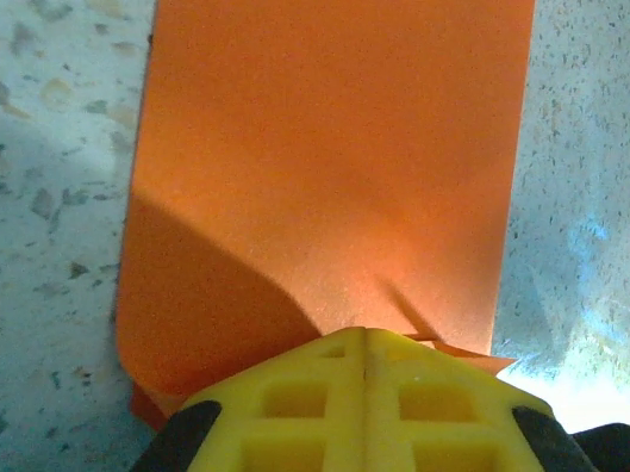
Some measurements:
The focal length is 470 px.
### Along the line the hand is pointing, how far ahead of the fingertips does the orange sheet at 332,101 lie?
0.016 meters

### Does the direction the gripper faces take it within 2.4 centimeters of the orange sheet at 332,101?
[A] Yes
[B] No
[B]

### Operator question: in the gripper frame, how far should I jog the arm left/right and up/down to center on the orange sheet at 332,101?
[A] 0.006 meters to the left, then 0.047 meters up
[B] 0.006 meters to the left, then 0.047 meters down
[A]

